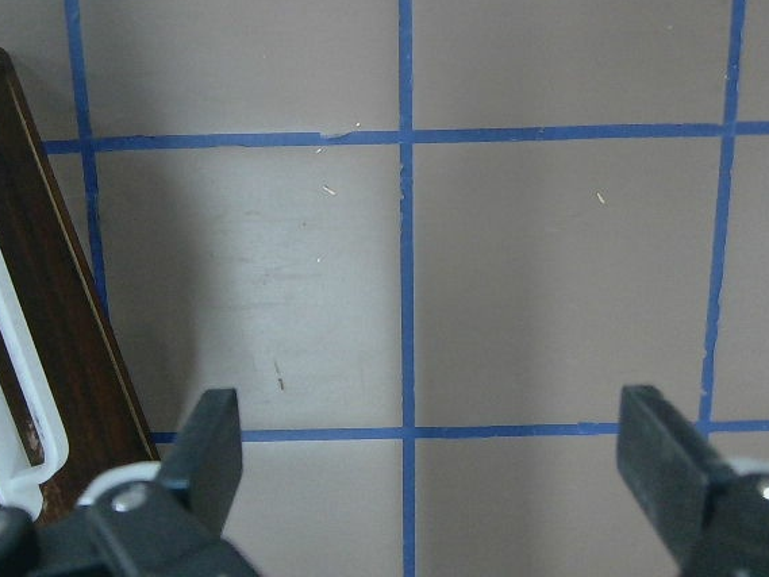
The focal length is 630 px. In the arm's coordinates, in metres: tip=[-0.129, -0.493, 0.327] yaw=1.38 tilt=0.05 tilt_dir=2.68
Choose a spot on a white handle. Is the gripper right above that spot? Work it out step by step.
White handle: at (15, 479)
Where the gripper would land: (402, 234)
Offset right in the picture ≈ -0.206 m
Offset up in the picture ≈ -0.102 m
Picture right, in the arm's axes = (cos(yaw), sin(yaw)) = (cos(1.38), sin(1.38)) = (0.190, 0.982)
Picture up, in the arm's axes = (-sin(yaw), cos(yaw)) = (-0.982, 0.190)
Move = offset right × picture right + offset up × picture up = -0.206 × (0.190, 0.982) + (-0.102) × (-0.982, 0.190) = (0.061, -0.222) m
Target = tip + move = (-0.129, -0.493) + (0.061, -0.222) = (-0.068, -0.715) m
Length of the move = √(0.061² + (-0.222)²) = 0.230 m
Lined up (within 0.02 m)? 0.230 ≥ 0.02, so no
